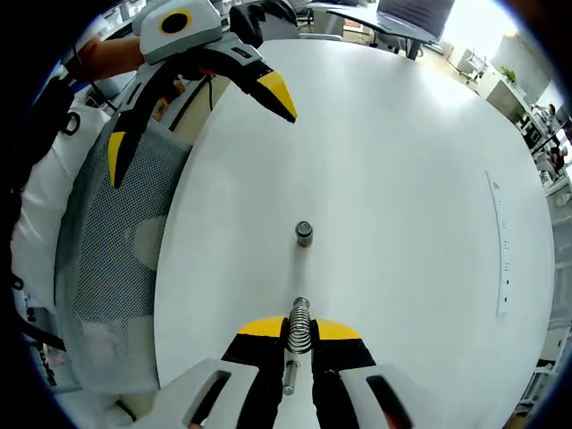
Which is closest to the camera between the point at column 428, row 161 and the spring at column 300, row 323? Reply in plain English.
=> The spring at column 300, row 323, I think.
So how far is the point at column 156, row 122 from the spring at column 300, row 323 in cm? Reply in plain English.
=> Best guess: 32.5 cm.
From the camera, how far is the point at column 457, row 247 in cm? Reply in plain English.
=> 19.9 cm, roughly.
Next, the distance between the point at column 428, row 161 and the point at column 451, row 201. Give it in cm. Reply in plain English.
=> Roughly 7.4 cm.
